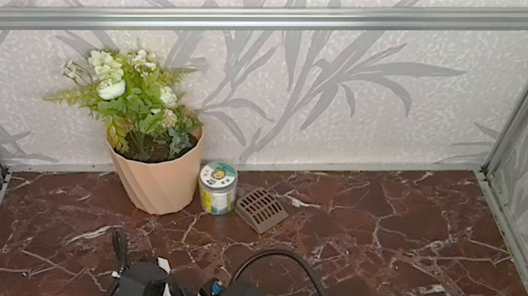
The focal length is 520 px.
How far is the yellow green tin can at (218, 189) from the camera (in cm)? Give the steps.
Endpoints: (218, 163), (218, 215)
Physical span ~ 11.5 cm
Apparent span = 215 - 163 = 52 px
Depth = focal length * physical span / apparent span = 520 * 11.5 / 52 = 115.0 cm
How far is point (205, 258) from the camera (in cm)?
107.3
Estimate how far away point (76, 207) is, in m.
1.16
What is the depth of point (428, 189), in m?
1.20
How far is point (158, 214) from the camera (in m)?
1.14
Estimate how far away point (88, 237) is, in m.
1.11
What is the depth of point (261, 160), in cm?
126.4
